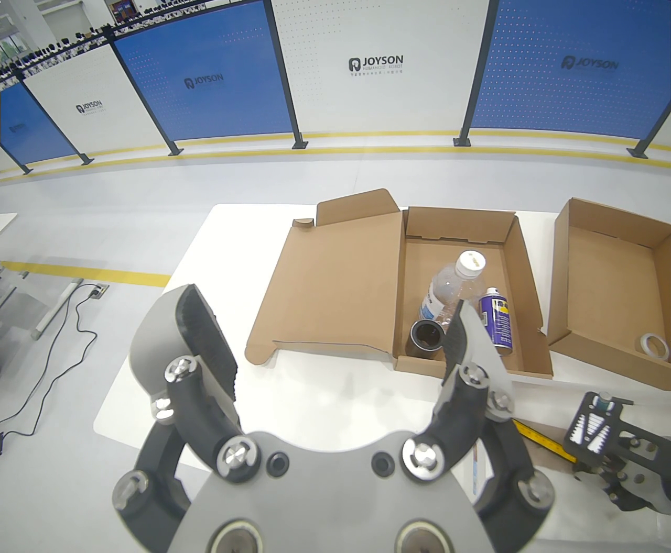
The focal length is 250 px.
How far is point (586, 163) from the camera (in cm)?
179.6
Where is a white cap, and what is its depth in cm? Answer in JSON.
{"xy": [472, 262], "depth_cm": 29.2}
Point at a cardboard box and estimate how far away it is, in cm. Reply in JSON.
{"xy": [353, 275], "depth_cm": 47.2}
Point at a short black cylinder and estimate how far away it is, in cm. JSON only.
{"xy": [425, 340], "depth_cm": 37.8}
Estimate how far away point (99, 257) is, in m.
1.882
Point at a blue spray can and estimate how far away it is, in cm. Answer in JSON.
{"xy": [495, 311], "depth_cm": 39.9}
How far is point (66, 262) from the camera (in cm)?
191.5
